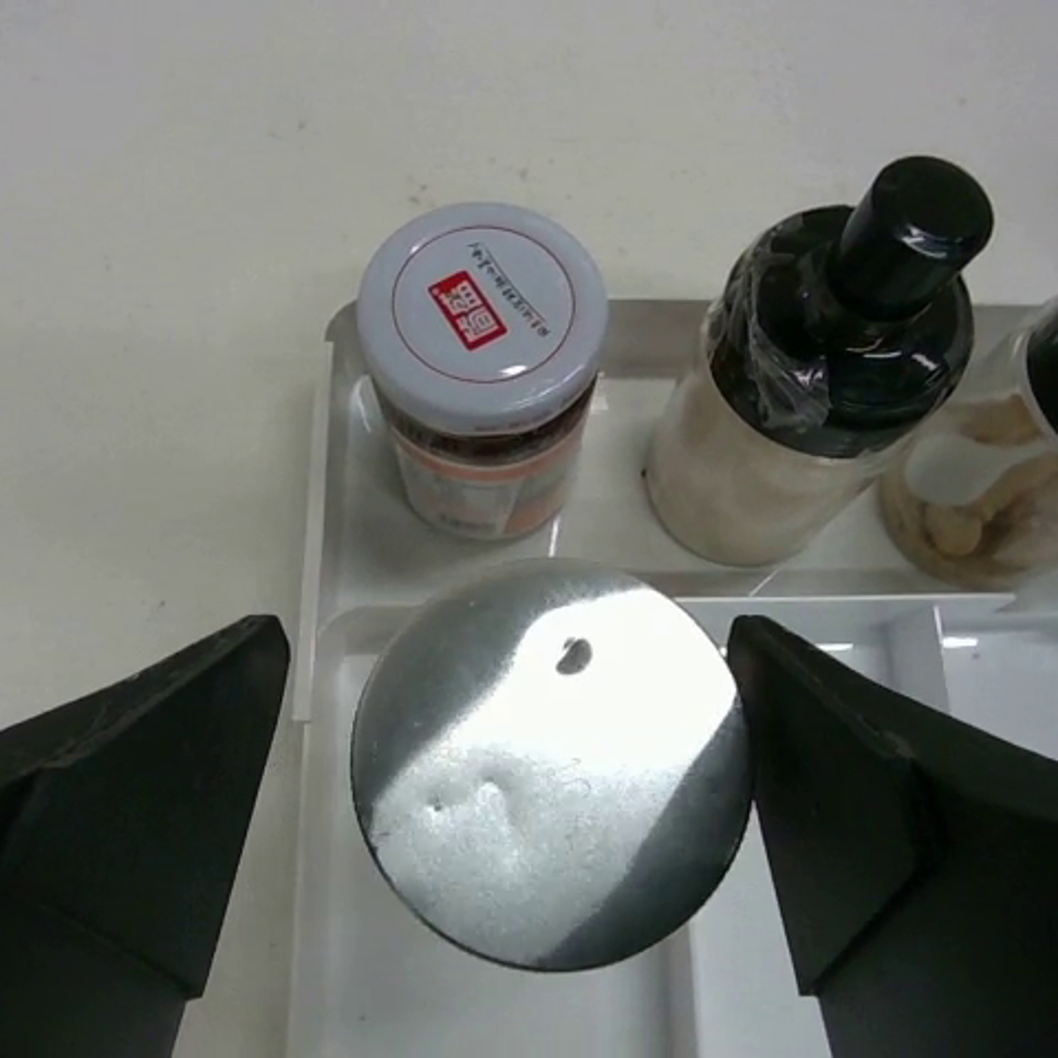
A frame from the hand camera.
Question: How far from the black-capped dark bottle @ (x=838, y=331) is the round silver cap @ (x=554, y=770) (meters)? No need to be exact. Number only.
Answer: 0.12

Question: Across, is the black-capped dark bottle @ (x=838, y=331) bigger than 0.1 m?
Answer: No

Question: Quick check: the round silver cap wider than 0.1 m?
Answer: No

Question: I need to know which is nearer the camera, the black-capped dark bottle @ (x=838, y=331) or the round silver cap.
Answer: round silver cap

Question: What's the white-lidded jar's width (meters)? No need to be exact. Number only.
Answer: 0.06

